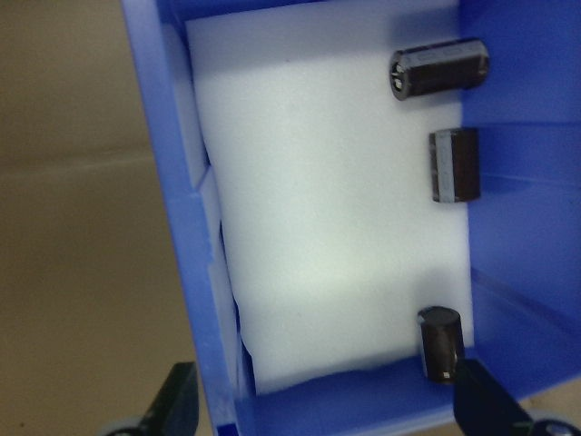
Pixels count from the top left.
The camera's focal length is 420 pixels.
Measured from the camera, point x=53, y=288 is 12 inches away.
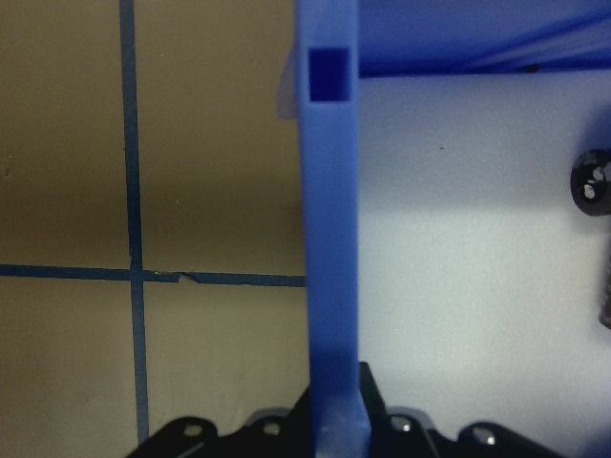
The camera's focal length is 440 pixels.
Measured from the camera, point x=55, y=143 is 13 inches away.
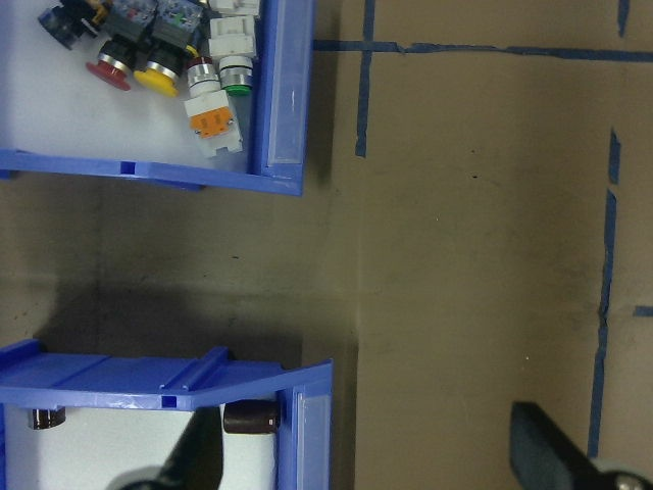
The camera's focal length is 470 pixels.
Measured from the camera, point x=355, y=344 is 17 inches away.
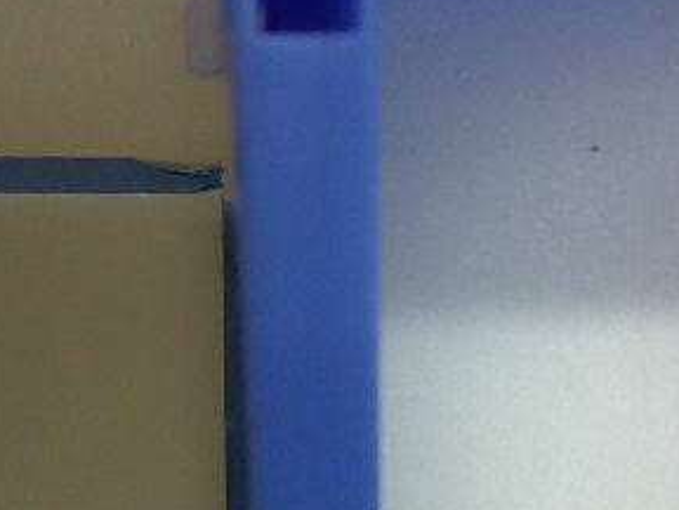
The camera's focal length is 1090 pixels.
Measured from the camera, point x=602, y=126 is 12 inches away.
